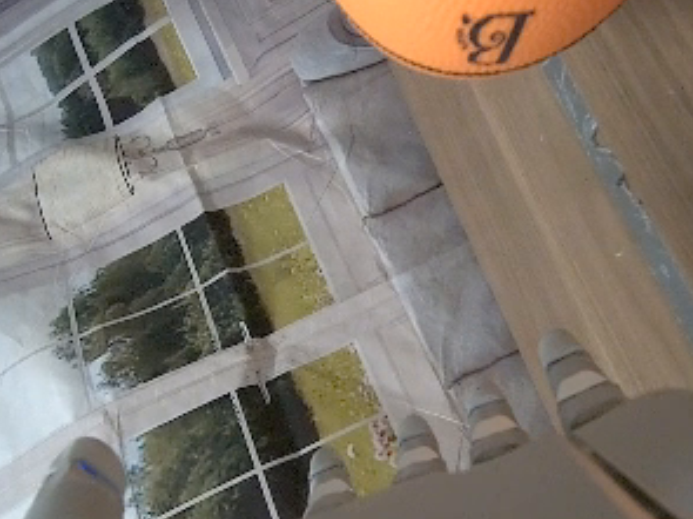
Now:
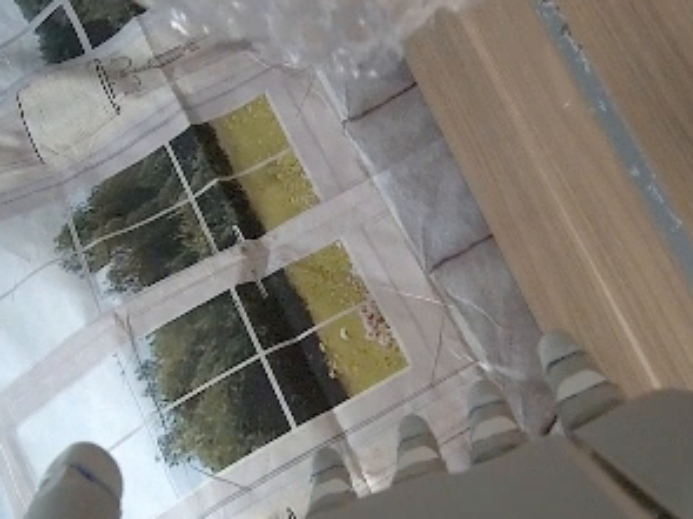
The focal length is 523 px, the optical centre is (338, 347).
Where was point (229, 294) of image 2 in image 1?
[228, 398]
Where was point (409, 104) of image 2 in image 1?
[434, 204]
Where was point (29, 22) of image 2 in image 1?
[54, 95]
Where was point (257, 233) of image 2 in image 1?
[264, 331]
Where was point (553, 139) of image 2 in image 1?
[598, 284]
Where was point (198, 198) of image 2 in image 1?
[205, 289]
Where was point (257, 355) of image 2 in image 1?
[254, 470]
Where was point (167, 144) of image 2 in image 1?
[179, 229]
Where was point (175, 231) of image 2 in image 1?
[178, 323]
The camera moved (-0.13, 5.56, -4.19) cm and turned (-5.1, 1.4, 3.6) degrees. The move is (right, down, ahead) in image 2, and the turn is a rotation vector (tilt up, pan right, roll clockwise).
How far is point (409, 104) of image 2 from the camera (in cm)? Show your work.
Match in image 1: (434, 204)
Lens distortion: small, but non-square pixels can throw off triangulation
Depth ~ 57.5 cm
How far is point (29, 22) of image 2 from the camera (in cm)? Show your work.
Match in image 1: (54, 95)
Lens distortion: small, but non-square pixels can throw off triangulation
Depth ~ 68.6 cm
